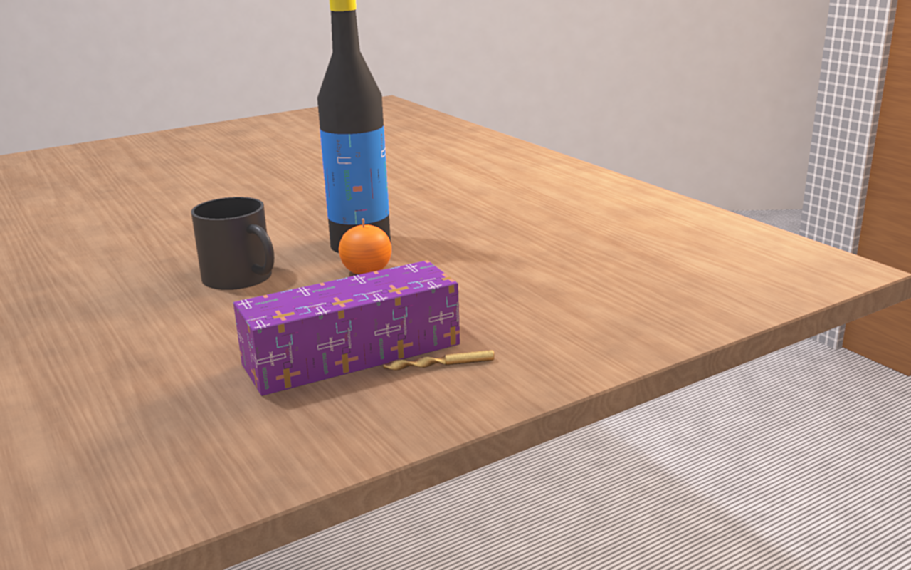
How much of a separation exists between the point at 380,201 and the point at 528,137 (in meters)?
2.907

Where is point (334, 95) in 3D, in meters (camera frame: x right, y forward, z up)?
(-0.138, 1.031, 0.215)

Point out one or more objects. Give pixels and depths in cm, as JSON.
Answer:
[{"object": "box", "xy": [346, 325], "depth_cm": 81.4}, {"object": "bottle", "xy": [351, 133], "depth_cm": 104.3}]

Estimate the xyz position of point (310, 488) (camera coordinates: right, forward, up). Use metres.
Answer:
(-0.108, 0.675, -0.151)

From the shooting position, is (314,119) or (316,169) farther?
(314,119)

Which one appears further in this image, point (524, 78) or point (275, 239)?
point (524, 78)

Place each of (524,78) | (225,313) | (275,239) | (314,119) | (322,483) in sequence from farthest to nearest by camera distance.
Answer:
(524,78) > (314,119) > (275,239) > (225,313) > (322,483)

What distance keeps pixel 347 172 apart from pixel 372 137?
1.97 inches

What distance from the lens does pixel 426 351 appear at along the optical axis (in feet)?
2.836

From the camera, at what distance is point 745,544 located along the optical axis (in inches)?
79.15

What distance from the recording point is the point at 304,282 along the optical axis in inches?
40.60

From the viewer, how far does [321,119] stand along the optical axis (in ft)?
3.459

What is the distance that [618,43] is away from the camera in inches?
147.74

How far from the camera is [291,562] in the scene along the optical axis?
78.70 inches

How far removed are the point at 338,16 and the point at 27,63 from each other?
334.1 cm

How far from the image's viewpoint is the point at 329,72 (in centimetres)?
103.7

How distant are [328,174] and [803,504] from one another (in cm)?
157.4

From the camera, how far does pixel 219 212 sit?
1.057m
